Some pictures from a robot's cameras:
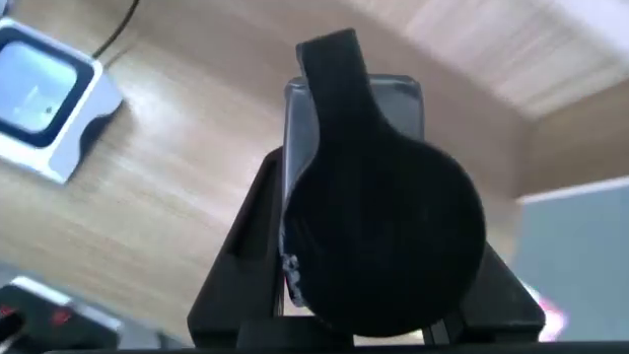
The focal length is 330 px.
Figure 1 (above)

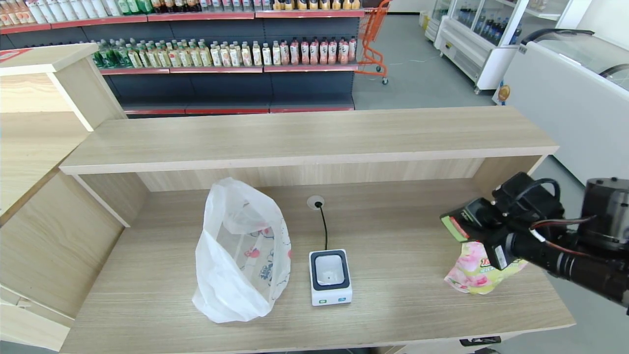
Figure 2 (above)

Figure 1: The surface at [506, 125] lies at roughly 44.3 cm from the camera.
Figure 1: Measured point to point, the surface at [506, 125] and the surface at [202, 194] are 39.4 cm apart.
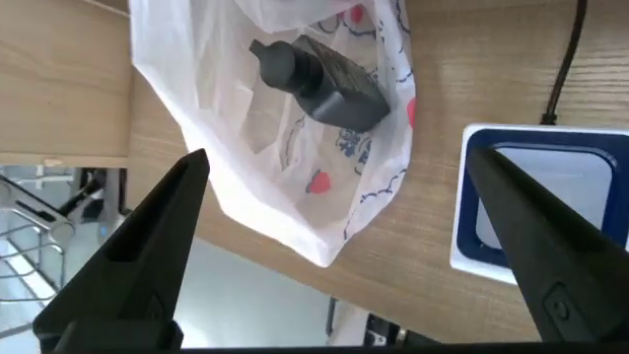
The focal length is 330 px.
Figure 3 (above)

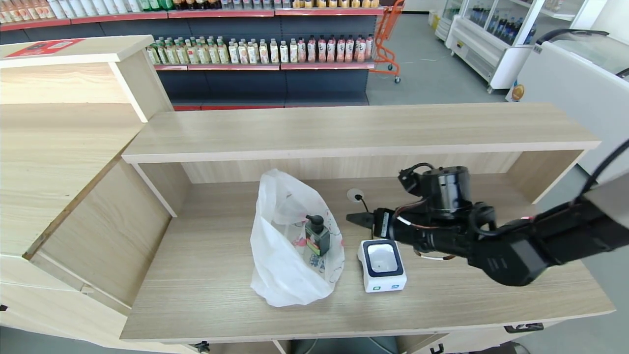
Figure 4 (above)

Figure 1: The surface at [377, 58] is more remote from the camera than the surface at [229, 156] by 7.9 cm.
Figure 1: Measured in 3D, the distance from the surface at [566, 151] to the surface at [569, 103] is 6.7 cm.
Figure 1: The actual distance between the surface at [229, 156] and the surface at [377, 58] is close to 22.6 cm.
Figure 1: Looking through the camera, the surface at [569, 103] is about 39.3 cm away.
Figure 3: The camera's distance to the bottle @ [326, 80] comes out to 23.5 cm.
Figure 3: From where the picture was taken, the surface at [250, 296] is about 136.5 cm away.
